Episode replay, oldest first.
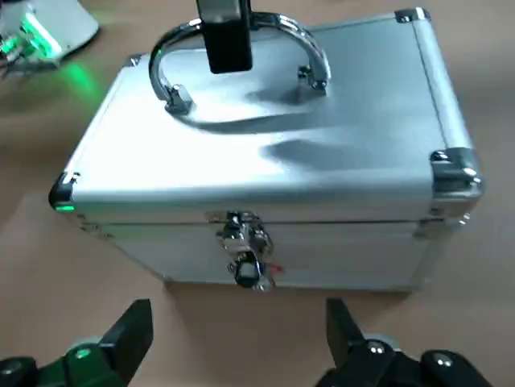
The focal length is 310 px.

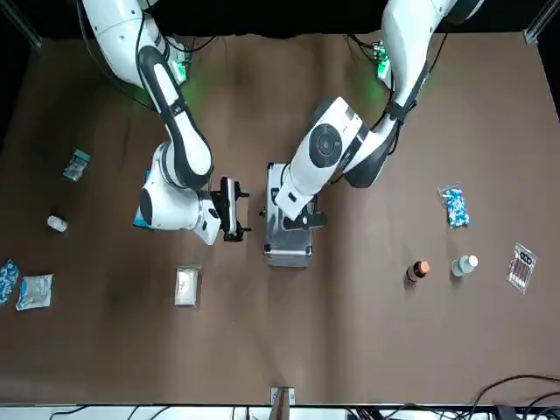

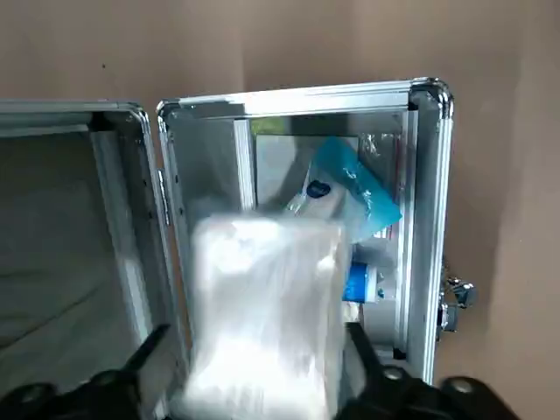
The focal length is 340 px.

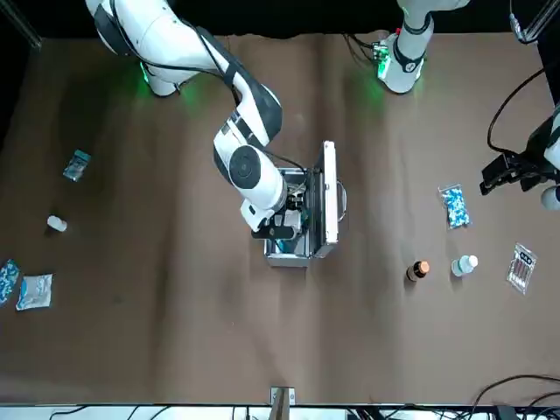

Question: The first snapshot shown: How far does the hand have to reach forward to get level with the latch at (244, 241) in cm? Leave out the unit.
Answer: 3.3

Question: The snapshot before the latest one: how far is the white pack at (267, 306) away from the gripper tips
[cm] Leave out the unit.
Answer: 1.5

